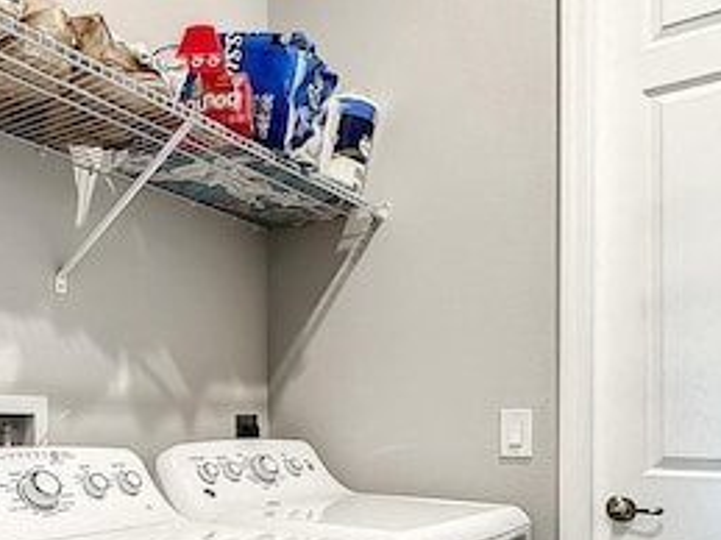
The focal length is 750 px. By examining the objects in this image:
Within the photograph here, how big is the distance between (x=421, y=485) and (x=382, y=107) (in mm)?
1059

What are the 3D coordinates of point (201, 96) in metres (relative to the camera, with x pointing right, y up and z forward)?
(-0.35, 0.36, 1.66)

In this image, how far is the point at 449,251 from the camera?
2084 mm

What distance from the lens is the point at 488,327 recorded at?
1996 mm

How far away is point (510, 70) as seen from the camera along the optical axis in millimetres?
2090

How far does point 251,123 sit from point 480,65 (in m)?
0.71

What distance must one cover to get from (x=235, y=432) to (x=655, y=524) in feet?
3.60

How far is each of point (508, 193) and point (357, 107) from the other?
0.46m

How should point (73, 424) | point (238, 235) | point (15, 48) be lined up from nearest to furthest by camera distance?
point (15, 48) < point (73, 424) < point (238, 235)

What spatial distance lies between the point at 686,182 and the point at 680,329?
1.12 feet

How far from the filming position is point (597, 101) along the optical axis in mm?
2059

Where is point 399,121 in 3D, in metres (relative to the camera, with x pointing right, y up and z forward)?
(0.08, 0.39, 2.22)

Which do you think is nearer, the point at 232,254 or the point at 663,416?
the point at 663,416

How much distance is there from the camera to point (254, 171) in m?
1.82

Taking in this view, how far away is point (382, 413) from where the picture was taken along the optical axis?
2.09 meters

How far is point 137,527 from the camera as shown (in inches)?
50.4

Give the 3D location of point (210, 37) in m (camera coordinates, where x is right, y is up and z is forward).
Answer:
(-0.34, 0.49, 1.71)

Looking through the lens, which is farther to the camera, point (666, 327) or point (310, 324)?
point (310, 324)

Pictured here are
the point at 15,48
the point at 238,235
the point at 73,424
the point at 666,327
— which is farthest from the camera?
the point at 238,235

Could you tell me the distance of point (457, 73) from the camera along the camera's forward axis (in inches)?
85.2

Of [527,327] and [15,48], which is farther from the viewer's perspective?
[527,327]

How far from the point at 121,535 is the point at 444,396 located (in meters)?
1.04

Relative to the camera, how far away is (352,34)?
7.72 ft
